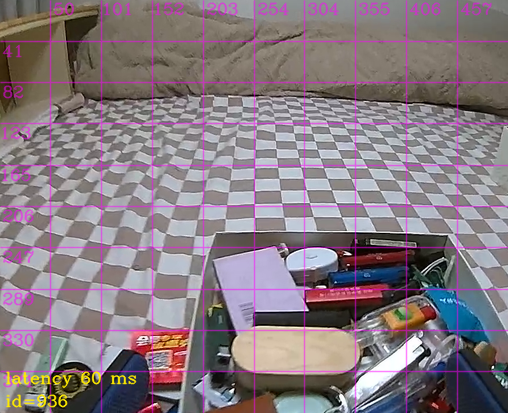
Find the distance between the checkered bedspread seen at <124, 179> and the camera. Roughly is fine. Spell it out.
Twenty-three inches.
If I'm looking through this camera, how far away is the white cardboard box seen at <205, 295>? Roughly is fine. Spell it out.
Twelve inches.
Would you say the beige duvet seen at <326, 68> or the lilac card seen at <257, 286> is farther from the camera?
The beige duvet.
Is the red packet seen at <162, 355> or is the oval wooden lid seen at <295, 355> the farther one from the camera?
The red packet.
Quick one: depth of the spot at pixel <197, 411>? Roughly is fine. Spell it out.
Nine inches.
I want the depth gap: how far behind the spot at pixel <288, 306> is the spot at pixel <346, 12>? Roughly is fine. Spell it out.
Thirty-four inches.
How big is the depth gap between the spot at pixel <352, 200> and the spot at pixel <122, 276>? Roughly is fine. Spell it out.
Five inches.
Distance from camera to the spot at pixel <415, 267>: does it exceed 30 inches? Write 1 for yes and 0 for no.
0
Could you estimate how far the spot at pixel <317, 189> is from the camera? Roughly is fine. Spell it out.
Twenty-two inches.
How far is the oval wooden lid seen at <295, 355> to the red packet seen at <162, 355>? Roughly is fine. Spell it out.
Five inches.
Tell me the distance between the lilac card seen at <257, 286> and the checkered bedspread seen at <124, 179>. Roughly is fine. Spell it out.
Fifteen inches.
